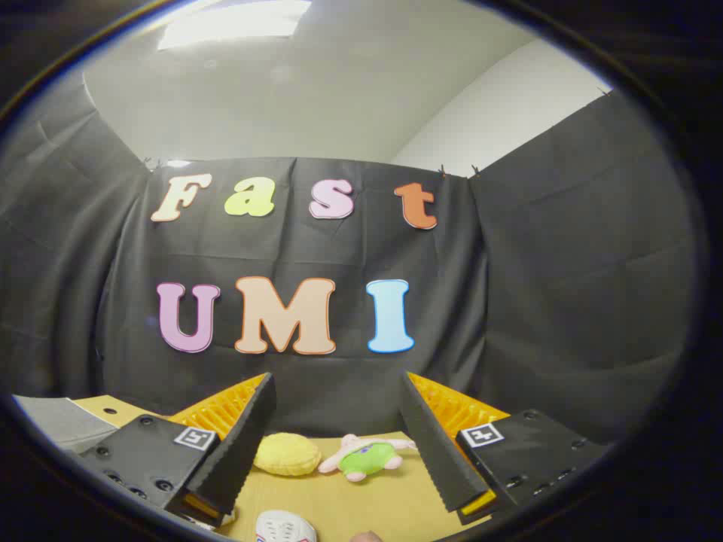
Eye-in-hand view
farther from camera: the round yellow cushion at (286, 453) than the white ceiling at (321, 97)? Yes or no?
No
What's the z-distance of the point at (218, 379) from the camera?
Approx. 72.1 cm
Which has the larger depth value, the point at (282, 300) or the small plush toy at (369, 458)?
The point at (282, 300)
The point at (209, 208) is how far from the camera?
Approx. 94.5 cm
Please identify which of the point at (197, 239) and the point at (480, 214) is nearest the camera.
The point at (197, 239)
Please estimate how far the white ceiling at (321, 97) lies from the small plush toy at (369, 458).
Approx. 227.2 cm
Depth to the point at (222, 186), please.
Approx. 98.8 cm
